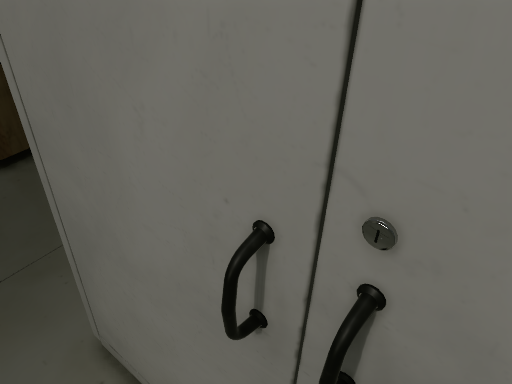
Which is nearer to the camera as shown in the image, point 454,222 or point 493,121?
point 493,121

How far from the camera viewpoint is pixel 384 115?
0.23 m

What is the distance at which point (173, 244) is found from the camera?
45.5 centimetres

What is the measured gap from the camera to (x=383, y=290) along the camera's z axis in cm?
28.7

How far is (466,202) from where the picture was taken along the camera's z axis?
0.721 feet

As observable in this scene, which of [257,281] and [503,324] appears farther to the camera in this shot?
[257,281]

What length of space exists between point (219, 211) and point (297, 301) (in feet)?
0.32

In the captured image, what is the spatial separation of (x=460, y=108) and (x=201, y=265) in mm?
298

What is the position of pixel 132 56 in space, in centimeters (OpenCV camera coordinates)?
(-9.6, -10.5, 34.6)

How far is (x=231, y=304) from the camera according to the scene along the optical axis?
0.34 m

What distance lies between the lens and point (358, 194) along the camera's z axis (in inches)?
10.34

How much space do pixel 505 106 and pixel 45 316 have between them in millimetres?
993

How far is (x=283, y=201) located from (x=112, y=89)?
7.49 inches

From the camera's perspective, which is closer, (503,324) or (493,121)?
(493,121)

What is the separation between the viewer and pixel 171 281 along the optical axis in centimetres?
50.3

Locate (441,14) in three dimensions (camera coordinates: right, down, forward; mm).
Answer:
(77, -74, 187)

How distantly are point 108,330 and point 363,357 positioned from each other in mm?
579

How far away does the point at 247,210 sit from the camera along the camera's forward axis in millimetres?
343

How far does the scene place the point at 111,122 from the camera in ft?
1.37

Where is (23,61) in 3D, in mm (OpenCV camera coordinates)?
(-251, -141, 483)

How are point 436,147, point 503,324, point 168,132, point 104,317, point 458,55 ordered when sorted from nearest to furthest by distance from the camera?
point 458,55 → point 436,147 → point 503,324 → point 168,132 → point 104,317

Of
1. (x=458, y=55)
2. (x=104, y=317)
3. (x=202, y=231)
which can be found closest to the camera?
(x=458, y=55)
